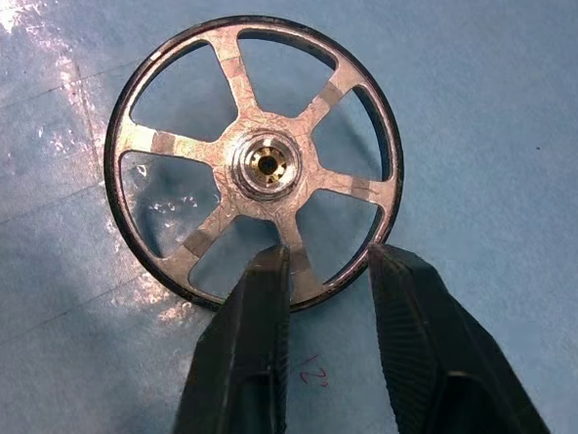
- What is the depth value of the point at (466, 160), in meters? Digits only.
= 0.166
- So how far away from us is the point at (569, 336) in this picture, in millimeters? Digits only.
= 158
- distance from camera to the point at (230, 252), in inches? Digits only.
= 5.0
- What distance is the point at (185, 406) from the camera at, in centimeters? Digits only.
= 5.9
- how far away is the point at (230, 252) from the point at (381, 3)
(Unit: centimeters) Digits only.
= 13.6
